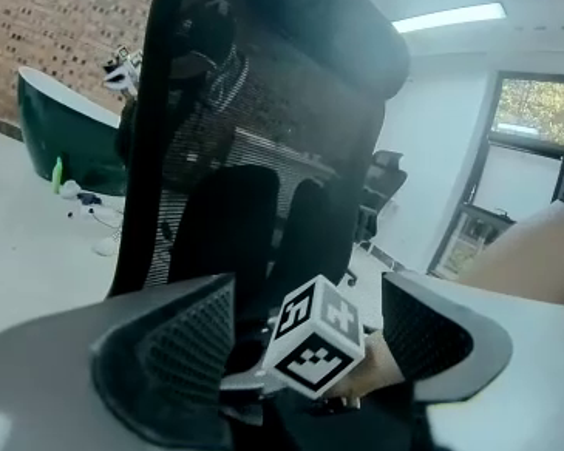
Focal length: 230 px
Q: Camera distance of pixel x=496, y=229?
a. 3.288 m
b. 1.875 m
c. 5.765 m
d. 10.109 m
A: b
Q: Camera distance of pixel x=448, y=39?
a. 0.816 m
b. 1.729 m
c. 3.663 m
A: b
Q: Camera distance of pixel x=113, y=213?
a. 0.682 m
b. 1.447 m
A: b
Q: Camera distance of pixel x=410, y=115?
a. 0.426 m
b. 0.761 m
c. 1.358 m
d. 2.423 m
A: d
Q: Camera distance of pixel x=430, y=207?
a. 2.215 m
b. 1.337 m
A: a
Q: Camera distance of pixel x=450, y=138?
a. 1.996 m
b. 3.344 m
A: a
